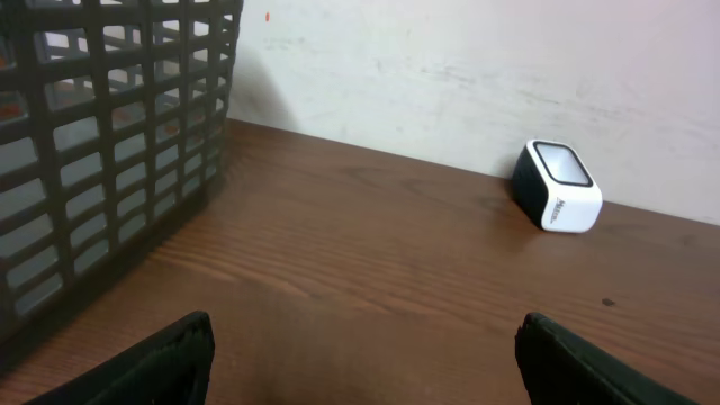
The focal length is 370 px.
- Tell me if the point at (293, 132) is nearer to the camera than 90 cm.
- yep
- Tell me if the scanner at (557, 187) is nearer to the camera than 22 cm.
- nope
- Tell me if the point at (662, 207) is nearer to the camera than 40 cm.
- nope
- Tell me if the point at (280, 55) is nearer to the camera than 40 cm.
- nope
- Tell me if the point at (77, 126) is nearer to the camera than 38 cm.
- yep
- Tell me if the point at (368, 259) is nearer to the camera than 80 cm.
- yep
